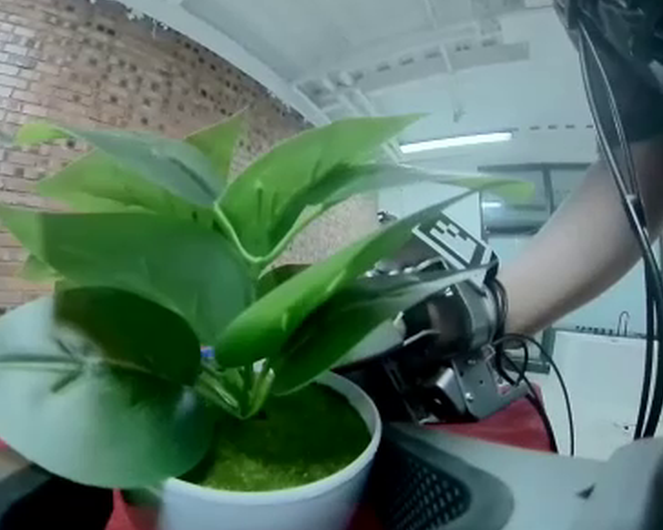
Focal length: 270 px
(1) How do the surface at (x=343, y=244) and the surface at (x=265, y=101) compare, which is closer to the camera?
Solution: The surface at (x=265, y=101)
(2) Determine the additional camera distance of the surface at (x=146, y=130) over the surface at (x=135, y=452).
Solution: About 120.3cm
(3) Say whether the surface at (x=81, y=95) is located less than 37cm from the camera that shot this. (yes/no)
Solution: No
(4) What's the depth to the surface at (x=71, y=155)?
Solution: About 90.8cm
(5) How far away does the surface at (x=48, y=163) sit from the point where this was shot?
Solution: About 80.8cm
